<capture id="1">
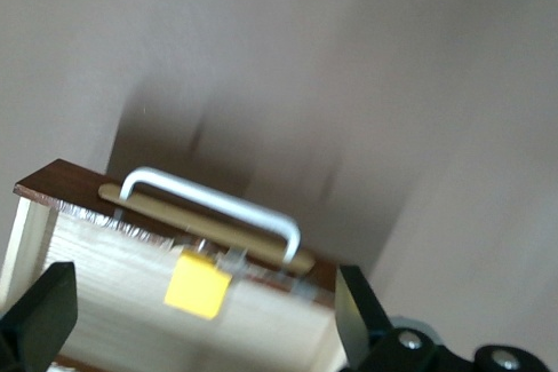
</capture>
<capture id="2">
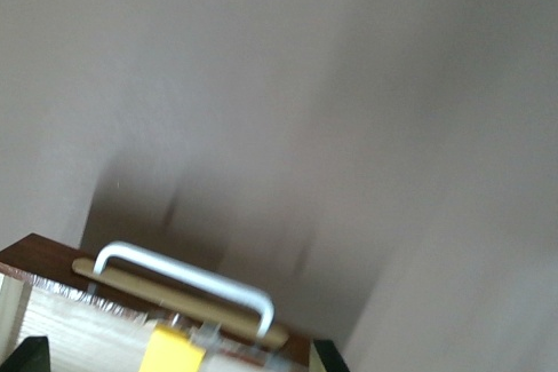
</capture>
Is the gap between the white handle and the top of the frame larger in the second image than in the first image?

yes

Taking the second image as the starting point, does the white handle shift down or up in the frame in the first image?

up

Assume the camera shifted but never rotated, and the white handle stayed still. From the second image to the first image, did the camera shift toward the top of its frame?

no

